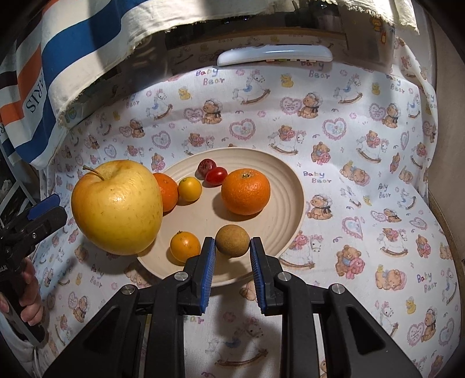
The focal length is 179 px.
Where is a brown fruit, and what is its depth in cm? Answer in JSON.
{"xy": [231, 240], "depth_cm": 11.2}
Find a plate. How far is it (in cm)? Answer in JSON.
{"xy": [291, 210], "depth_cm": 17.6}
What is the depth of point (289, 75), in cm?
16.9
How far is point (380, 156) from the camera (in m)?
0.18
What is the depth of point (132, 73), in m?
0.19
